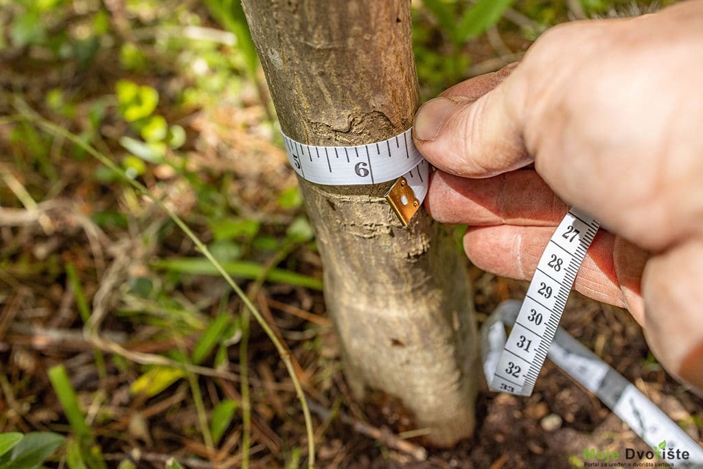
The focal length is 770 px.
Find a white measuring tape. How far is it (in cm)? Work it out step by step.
Location: (544, 305)
Edges: (506, 391), (581, 213)
Apparent span = sqrt((581 - 506)^2 + (391 - 213)^2) = 193 px
Actual span: about 6.8 cm
Distance = focal length * actual span / apparent span = 770 * 6.8 / 193 = 27.1 cm
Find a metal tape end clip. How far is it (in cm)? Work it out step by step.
Location: (403, 200)
Edges: (398, 178), (409, 222)
Apparent span = sqrt((409 - 398)^2 + (222 - 178)^2) = 45 px
Actual span: about 1.5 cm
Distance = focal length * actual span / apparent span = 770 * 1.5 / 45 = 25.7 cm
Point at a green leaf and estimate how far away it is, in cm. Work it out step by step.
Location: (237, 271)
Edges: (151, 264), (321, 281)
Apparent span = sqrt((321 - 151)^2 + (281 - 264)^2) = 171 px
Actual span: about 8.6 cm
Distance = focal length * actual span / apparent span = 770 * 8.6 / 171 = 38.7 cm
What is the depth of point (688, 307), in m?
0.22
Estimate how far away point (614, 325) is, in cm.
37.4
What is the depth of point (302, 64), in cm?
22.7
